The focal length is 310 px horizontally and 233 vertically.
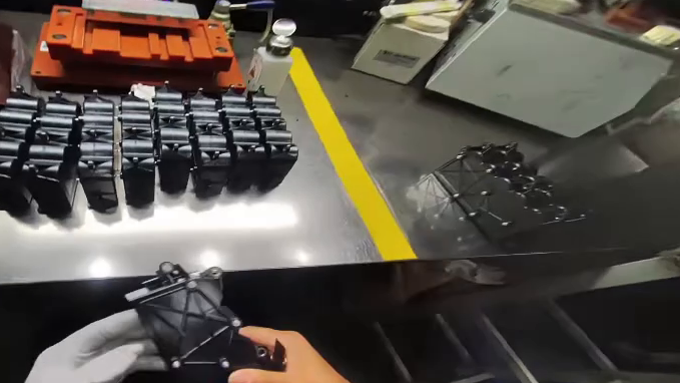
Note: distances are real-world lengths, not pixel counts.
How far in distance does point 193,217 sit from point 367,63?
22.07 inches

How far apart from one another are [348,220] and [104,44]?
48.0 centimetres

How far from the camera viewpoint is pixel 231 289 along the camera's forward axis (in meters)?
1.387

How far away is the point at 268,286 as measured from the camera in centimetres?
135.2

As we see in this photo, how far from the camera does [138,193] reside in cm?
32.7

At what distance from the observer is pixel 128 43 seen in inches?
17.05

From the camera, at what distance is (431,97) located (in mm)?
825

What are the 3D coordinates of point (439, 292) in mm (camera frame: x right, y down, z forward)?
(259, 367, 989)

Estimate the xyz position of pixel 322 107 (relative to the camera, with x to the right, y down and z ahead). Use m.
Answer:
(-0.035, -0.191, 0.633)

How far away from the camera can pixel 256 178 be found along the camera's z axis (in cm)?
42.2

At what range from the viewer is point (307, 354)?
25.3 centimetres

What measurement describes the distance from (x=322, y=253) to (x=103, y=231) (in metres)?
0.321

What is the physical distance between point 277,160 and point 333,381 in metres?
0.314

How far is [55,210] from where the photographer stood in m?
0.277

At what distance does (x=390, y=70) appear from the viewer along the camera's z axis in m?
0.790

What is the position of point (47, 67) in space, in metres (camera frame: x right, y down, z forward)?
(-0.413, -0.258, 0.392)
